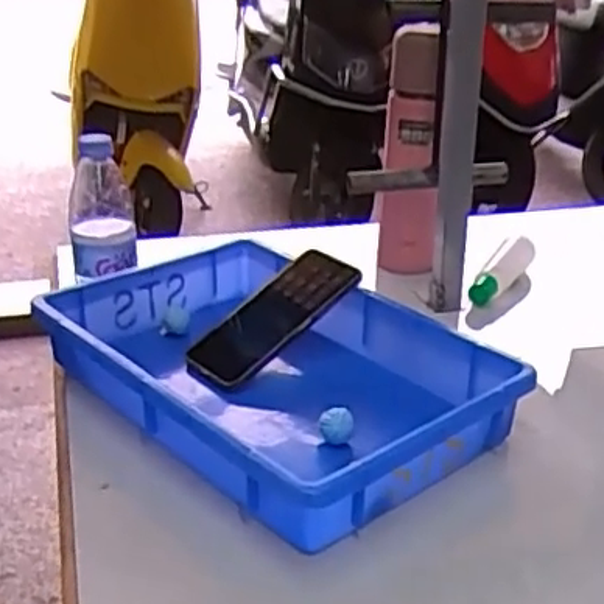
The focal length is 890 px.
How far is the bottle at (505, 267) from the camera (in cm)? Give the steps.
Edge pixels: (528, 238), (474, 306)
Actual size ≈ 9.4 cm
Size in the image = √((528 - 474)² + (306 - 238)²) = 87 px
Depth = focal length · actual size / size in the image = 890 · 9.4 / 87 = 96.2 cm
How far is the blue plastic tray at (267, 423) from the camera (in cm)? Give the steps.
Edge pixels: (65, 288), (450, 474)
Actual size ≈ 35.7 cm
Size in the image = √((450 - 65)² + (474 - 288)²) = 428 px
Depth = focal length · actual size / size in the image = 890 · 35.7 / 428 = 74.2 cm
